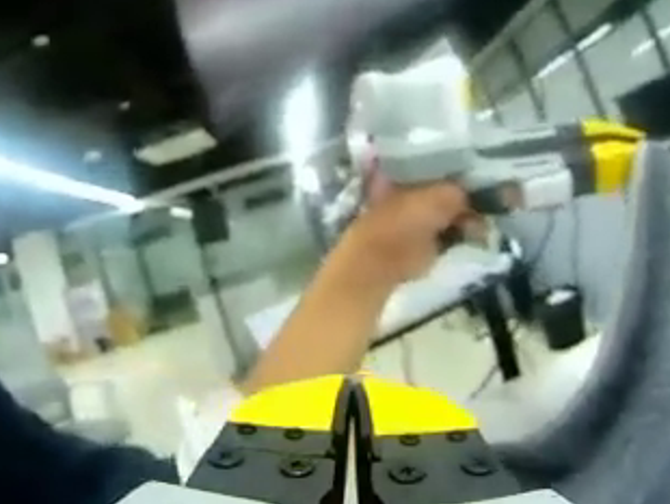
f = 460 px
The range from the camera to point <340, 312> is 33.7 centimetres.
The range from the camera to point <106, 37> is 257.5 centimetres.
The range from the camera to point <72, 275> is 467.6 centimetres.
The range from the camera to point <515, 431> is 36.8 centimetres.
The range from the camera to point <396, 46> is 53.1 centimetres.
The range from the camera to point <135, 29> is 261.0 centimetres.
